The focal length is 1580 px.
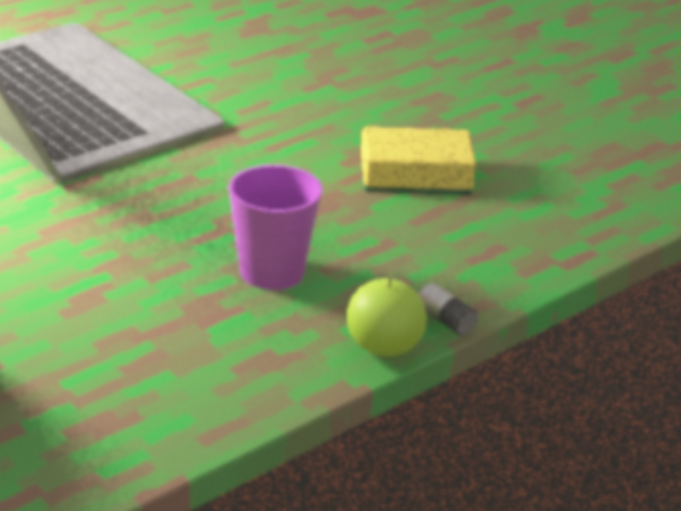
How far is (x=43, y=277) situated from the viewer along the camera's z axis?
142.1 centimetres

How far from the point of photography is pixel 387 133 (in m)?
1.610

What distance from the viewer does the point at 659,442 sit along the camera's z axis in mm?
2727

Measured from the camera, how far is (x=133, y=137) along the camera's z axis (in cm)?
162.6

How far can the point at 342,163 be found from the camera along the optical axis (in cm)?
162.9

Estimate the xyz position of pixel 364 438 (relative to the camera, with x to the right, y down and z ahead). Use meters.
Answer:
(0.040, 0.306, 2.687)

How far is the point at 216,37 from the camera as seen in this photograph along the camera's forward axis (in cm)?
187.4

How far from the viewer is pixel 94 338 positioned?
1.346m

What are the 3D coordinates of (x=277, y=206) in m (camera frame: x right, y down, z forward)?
(-0.058, -0.045, 1.450)

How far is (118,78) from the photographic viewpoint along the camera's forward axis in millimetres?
1743

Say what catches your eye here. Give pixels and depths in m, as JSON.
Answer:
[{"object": "cup", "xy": [273, 233], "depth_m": 1.382}, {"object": "sponge", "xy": [417, 161], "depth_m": 1.566}, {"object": "battery", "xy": [448, 310], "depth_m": 1.376}]

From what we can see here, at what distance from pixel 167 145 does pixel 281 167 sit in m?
0.236
